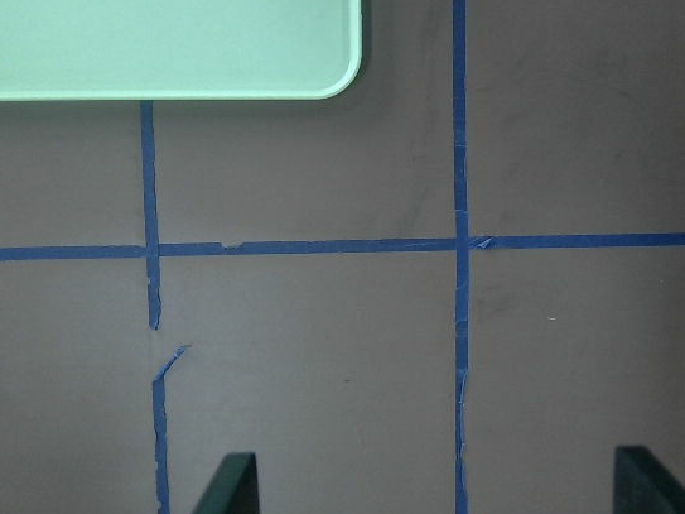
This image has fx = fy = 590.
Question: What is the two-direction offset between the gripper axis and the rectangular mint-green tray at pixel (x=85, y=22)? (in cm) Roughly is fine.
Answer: Left by 24 centimeters; up by 20 centimeters.

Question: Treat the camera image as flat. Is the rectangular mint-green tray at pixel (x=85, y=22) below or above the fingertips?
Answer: Above.

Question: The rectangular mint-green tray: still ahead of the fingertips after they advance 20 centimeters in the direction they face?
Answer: Yes.

